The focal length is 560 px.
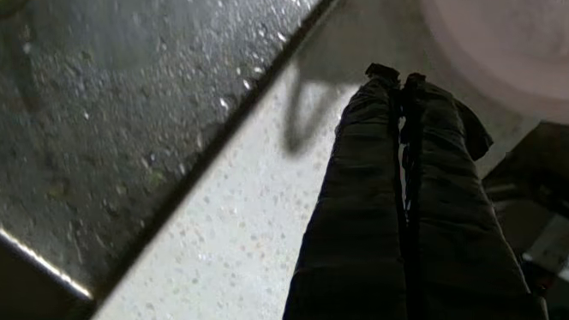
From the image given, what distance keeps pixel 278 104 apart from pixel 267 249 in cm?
7.7

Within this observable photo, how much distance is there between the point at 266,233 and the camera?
0.930ft

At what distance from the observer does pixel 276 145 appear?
263 millimetres

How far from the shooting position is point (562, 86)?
217 millimetres

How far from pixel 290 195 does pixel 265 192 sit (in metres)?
0.012

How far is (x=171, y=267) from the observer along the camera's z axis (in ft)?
1.007

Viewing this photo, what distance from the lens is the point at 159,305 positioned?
0.320 metres

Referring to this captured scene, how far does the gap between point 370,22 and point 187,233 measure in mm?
143

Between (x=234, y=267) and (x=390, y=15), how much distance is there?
151 mm

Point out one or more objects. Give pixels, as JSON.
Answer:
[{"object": "sink", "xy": [50, 36]}]

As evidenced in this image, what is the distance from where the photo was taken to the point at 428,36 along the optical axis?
0.749ft

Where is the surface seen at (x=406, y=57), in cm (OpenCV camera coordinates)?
(5.3, -4.4, 23.3)

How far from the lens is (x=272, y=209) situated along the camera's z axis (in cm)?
27.7

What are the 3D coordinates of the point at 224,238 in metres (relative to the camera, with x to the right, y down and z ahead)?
(-0.028, 0.039, 0.291)

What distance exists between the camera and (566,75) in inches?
8.58
